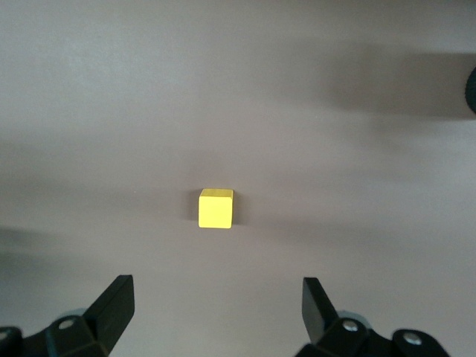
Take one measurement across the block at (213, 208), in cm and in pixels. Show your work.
Real size ≈ 5.3 cm
Endpoints: (198, 208), (233, 208)
Size in pixels = 233 - 198 = 35 px
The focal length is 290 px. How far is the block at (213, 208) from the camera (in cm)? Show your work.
Depth = focal length × real size / size in pixels = 290 × 5.3 / 35 = 43.9 cm
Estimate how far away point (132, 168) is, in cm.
47.0
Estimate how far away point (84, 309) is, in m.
0.532
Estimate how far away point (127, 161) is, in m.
0.467
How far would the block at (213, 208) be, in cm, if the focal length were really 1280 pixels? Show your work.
Depth = focal length × real size / size in pixels = 1280 × 5.3 / 35 = 193.8 cm
